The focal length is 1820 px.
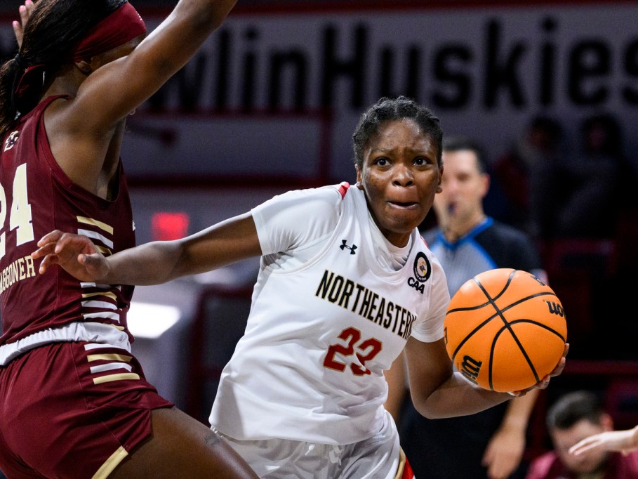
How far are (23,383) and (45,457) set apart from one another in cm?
19

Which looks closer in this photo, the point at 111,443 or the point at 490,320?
the point at 111,443

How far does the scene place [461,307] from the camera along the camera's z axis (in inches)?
209

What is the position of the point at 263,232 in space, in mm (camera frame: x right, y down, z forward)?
(-146, -19, 4797)

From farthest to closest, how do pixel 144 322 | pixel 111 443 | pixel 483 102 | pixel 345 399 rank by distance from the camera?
pixel 483 102 > pixel 144 322 > pixel 345 399 > pixel 111 443

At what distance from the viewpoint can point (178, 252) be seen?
463 centimetres

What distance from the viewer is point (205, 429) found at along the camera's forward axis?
4.36 meters

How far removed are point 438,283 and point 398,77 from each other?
1243 cm

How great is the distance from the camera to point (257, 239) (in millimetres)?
4804

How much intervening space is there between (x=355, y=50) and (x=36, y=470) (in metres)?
13.8

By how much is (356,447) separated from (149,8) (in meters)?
12.9

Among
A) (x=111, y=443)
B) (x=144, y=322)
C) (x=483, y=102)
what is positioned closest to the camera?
(x=111, y=443)

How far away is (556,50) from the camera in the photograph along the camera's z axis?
56.4 feet

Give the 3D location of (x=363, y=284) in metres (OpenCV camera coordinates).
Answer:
(0.12, 0.12, 4.94)

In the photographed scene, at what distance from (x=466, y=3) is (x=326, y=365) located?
41.6 ft

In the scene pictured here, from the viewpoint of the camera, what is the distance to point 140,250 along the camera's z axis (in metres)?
4.48

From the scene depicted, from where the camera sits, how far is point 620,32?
1704cm

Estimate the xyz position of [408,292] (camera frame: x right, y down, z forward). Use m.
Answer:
(0.25, 0.15, 5.13)

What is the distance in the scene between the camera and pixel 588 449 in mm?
6021

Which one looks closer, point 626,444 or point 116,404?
point 116,404

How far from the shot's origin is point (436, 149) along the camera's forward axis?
5040mm

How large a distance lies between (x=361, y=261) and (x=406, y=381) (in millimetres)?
3126

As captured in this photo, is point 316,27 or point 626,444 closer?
point 626,444
